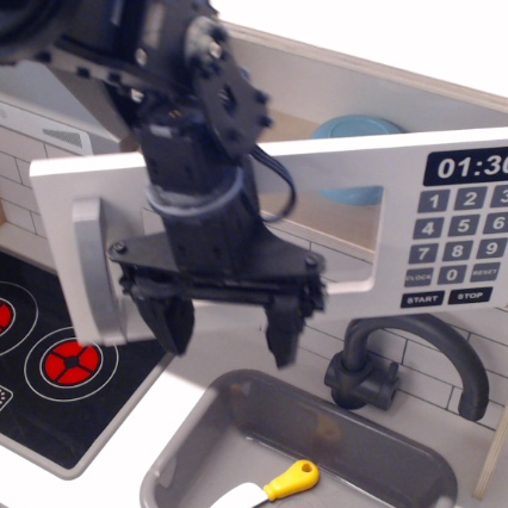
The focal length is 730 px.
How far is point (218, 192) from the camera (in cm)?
28.8
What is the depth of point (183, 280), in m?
0.346
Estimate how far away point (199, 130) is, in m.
0.266
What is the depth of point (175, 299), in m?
0.367
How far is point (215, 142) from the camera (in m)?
0.267
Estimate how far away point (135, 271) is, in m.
0.345
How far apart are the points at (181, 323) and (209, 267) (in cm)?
6.5
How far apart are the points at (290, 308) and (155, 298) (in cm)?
6.5
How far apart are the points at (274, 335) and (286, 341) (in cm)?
0.6
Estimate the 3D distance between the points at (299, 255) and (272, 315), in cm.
3.0
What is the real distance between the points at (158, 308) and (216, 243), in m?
0.058
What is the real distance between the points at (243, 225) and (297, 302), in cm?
4.2
